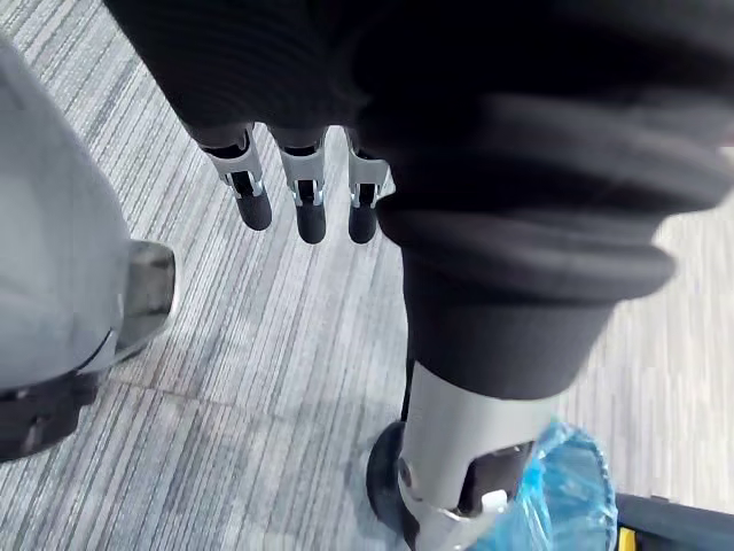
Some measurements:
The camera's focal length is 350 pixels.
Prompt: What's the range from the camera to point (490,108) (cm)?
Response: ~4.9cm

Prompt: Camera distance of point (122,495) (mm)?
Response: ~370mm

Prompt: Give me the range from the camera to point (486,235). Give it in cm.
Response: ~5.3cm

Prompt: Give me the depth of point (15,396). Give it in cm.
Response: ~17.0cm

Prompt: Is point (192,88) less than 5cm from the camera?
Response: No

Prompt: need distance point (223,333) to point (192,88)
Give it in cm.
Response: ~41.3cm

